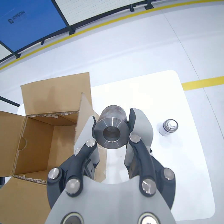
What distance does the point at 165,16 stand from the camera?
58.43 inches

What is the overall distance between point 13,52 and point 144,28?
9.200 ft

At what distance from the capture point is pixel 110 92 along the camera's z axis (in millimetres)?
516

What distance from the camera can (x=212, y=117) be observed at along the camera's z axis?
0.846 metres

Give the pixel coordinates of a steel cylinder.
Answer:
[112, 114]

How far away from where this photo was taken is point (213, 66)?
3.299 feet

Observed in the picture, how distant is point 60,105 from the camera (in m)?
0.363

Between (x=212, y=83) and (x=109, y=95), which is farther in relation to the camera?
(x=212, y=83)

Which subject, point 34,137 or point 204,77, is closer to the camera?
point 34,137

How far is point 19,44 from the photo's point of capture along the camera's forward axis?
2128 millimetres

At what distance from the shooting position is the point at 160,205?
0.051 meters

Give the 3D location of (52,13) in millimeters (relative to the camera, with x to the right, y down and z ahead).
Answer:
(-1064, -1740, 1711)

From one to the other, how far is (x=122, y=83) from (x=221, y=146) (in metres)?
0.987

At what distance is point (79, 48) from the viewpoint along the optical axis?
5.687 ft

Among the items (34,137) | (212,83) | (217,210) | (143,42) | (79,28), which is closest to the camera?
(34,137)

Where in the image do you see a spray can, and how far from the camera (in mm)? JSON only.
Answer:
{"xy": [167, 127], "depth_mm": 316}

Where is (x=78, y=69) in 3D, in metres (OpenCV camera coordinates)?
(-0.505, -0.627, 1.551)

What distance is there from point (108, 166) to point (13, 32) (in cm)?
302.9

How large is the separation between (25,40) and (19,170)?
2.835 meters
